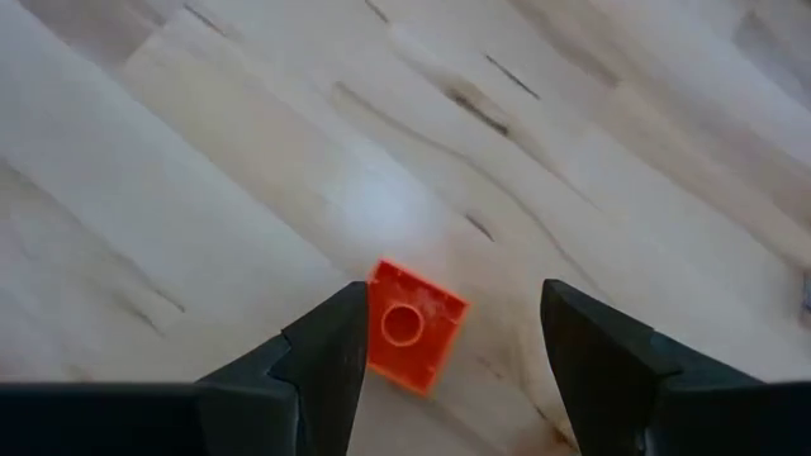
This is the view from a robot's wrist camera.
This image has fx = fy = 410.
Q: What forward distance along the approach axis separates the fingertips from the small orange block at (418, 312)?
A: Roughly 1.4 centimeters ahead of the tips.
